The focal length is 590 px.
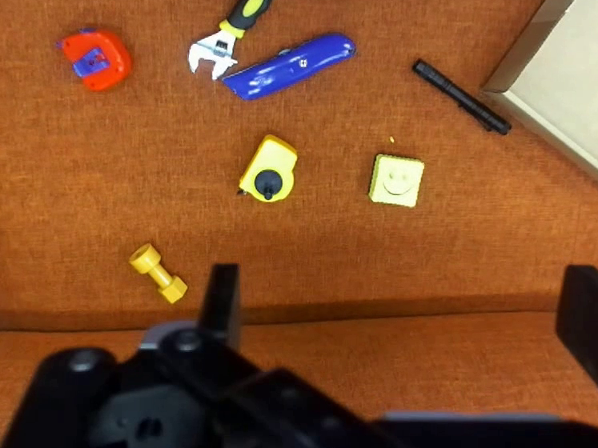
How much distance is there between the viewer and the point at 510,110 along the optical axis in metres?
0.625

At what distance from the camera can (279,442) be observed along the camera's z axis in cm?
8.4

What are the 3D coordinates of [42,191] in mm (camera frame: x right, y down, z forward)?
(-271, -34, 620)

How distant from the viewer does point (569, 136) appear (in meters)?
0.665

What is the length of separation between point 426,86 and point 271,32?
0.578ft

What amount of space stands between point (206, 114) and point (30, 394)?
1.776 feet

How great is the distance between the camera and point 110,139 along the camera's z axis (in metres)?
0.614

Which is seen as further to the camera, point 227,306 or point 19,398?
point 19,398

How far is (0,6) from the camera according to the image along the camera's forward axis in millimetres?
566

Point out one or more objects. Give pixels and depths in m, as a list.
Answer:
- black pen-like stick [460, 97]: 0.628 m
- plain yellow square block [395, 180]: 0.641 m
- wrench [238, 25]: 0.575 m

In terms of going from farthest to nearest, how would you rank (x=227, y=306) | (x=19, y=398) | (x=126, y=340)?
1. (x=126, y=340)
2. (x=19, y=398)
3. (x=227, y=306)

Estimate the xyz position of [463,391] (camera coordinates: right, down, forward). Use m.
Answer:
(0.161, 0.164, 0.579)

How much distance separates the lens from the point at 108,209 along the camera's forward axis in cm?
63.3

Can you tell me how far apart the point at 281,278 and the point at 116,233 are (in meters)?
0.190

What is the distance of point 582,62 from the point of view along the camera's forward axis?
642 millimetres

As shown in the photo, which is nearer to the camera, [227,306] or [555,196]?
[227,306]

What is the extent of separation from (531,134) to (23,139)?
0.551m

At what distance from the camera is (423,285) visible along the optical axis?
70.0cm
